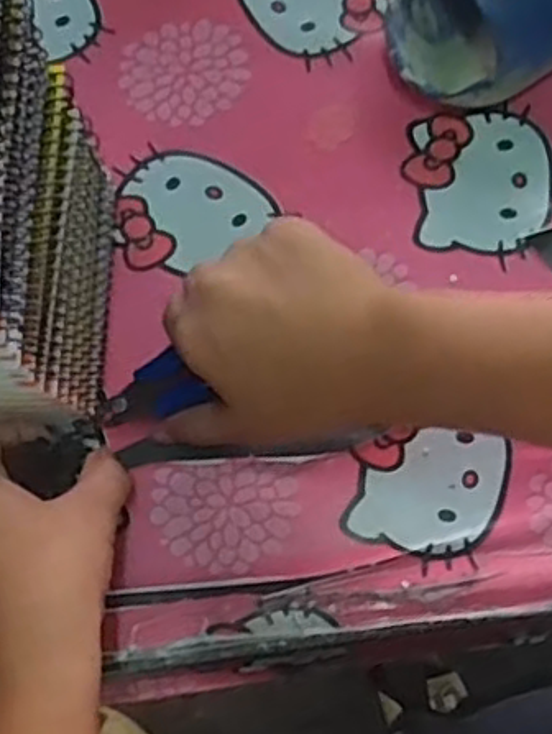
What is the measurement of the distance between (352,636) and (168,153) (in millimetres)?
261

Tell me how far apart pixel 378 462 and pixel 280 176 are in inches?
6.26

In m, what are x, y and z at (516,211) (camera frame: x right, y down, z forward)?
(0.120, -0.077, 0.462)

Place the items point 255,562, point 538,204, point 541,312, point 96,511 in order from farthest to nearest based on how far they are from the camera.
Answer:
point 538,204 > point 255,562 > point 96,511 > point 541,312

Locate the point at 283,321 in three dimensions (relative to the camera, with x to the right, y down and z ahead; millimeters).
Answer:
(3, -17, 358)

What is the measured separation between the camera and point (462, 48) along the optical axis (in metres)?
0.486

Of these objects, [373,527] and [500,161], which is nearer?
[373,527]

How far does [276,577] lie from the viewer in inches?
15.98

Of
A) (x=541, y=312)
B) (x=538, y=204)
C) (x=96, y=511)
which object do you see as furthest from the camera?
(x=538, y=204)

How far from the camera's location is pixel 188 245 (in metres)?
0.468

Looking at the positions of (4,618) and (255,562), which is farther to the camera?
(255,562)

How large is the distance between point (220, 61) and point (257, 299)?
0.198 m

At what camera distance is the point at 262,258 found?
1.206 feet

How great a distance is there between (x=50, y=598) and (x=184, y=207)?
219 millimetres

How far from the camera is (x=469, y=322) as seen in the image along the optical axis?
0.335 metres

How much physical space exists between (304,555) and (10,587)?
0.432 ft

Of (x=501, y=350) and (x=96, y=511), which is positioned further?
(x=96, y=511)

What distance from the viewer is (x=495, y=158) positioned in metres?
0.474

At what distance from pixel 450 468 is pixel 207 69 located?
0.248m

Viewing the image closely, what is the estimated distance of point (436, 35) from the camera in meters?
0.491

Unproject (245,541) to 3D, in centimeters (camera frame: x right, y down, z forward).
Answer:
(-1.4, 8.0, 41.4)

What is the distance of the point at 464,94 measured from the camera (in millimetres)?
463

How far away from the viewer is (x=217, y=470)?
427 mm
